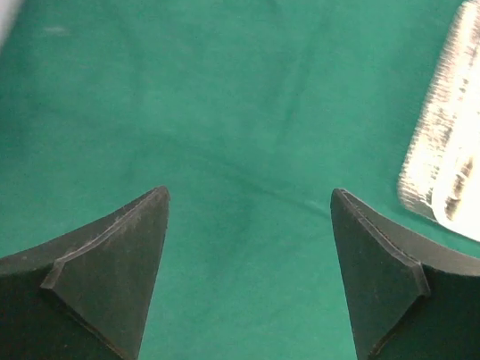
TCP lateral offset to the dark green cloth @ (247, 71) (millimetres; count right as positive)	-10
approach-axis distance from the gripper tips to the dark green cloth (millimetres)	189
